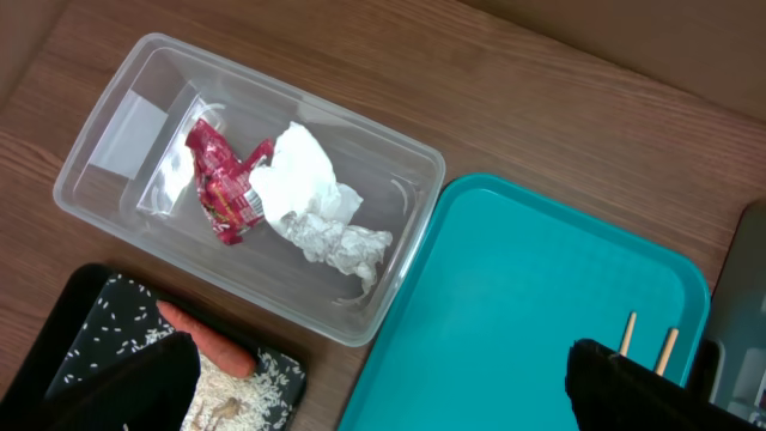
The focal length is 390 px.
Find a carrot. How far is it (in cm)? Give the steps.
Pixel: (228, 354)
Endpoints: (160, 314), (254, 373)
Apparent size = √((254 − 160)² + (373 − 314)²) = 111 px
Physical size ≈ 12.2 cm
Distance from the camera = focal length × physical size ÷ apparent size = 390 × 12.2 ÷ 111 = 42.9 cm
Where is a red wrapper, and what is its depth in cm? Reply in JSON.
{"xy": [230, 199], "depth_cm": 40.9}
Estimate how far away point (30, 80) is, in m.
0.474
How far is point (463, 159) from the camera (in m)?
0.449
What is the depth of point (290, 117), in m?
0.438
